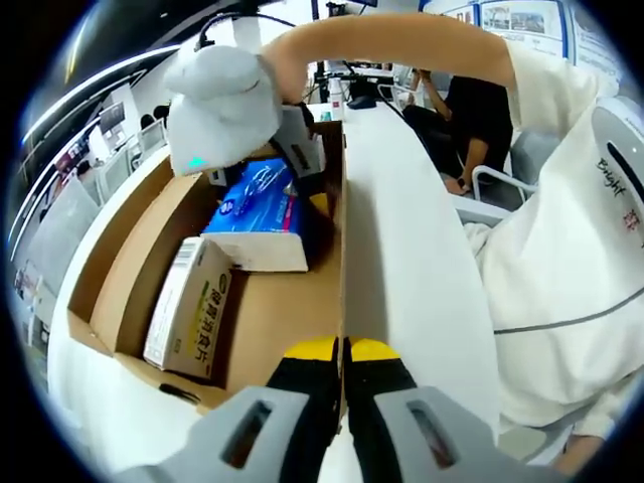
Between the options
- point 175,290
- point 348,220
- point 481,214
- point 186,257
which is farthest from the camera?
point 481,214

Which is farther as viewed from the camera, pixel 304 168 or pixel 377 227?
pixel 377 227

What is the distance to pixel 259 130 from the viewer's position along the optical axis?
10.6 cm

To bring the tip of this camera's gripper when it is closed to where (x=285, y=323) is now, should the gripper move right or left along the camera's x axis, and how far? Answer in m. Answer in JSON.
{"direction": "left", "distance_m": 0.044}

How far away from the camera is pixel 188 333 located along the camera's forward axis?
130 millimetres

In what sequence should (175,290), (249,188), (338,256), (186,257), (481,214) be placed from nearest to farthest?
(175,290) → (186,257) → (249,188) → (338,256) → (481,214)

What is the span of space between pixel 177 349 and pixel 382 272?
200 millimetres

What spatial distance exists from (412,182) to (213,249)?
279 millimetres

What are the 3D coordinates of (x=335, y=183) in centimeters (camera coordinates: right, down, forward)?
(-0.1, -8.1, 27.3)

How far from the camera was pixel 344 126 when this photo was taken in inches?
18.48

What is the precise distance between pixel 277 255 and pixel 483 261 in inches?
9.89

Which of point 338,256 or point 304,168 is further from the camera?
point 338,256

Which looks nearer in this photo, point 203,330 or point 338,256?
point 203,330

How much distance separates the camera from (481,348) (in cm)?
14.4

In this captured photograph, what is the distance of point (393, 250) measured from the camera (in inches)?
8.81

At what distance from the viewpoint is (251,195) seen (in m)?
0.186

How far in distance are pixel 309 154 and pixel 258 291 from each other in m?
0.140

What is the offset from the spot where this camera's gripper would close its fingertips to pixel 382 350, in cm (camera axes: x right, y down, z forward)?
(2.4, -0.2, -3.8)

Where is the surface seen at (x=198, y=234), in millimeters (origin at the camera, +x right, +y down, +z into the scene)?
(-144, -10, 189)

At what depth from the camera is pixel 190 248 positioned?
15.6cm

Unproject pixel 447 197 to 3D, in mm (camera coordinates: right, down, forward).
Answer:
(161, -69, 273)

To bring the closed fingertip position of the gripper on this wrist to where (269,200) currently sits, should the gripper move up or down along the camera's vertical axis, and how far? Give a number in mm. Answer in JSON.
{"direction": "up", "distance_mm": 90}

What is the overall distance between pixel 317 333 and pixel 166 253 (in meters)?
0.153

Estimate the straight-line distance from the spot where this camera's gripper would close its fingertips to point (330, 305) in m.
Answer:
0.064

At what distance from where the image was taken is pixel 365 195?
0.284 metres

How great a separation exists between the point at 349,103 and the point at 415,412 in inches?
28.88

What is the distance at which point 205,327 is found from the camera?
154mm
